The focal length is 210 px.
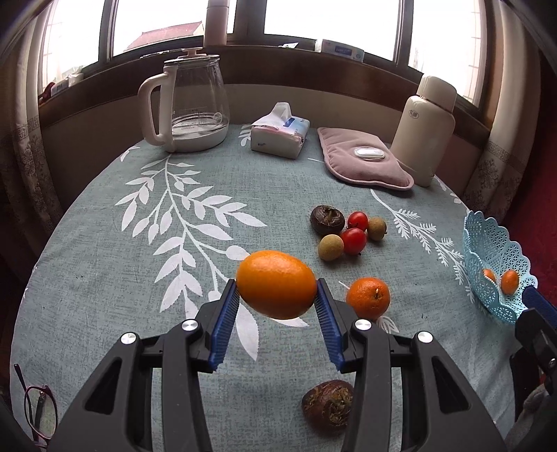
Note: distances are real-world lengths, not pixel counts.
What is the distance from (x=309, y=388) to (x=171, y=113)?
0.432 meters

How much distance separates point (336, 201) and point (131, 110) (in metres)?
0.636

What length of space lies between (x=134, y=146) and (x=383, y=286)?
518 mm

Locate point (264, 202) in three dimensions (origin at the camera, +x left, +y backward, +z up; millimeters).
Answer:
(16, -276, 36)

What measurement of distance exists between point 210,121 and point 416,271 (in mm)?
433

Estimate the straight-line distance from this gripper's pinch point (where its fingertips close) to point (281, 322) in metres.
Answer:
0.057

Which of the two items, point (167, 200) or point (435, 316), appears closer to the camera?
point (435, 316)

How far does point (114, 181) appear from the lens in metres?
0.269

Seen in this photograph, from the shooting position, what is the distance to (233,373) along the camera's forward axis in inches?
5.13

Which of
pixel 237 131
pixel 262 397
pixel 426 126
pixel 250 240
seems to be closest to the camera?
pixel 262 397

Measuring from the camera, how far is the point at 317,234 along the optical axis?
24.8cm

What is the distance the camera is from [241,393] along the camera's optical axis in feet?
0.390

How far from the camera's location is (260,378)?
0.130 m

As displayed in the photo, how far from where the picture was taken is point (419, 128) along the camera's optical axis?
32.7 centimetres

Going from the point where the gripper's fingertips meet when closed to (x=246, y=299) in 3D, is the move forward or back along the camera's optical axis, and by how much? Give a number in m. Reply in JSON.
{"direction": "back", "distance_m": 0.022}

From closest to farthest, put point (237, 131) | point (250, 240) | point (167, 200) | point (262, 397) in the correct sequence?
1. point (262, 397)
2. point (250, 240)
3. point (167, 200)
4. point (237, 131)

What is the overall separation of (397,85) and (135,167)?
2.377 ft

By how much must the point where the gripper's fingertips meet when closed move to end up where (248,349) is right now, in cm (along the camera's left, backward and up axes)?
(2.1, -1.6, -5.8)

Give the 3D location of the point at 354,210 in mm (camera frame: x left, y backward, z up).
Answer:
(-109, -286, 27)

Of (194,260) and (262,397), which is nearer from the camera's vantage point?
(262,397)

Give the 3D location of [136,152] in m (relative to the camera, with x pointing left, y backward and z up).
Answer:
(0.283, -0.347, 0.157)

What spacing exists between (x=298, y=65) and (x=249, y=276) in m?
0.576

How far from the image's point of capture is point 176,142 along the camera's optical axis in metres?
0.354

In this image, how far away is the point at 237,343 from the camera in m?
0.149

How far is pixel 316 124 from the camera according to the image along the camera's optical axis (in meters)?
0.565

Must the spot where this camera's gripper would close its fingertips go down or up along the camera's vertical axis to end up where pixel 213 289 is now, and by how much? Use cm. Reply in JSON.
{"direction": "down", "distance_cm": 2.0}

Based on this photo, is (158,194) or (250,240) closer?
(250,240)
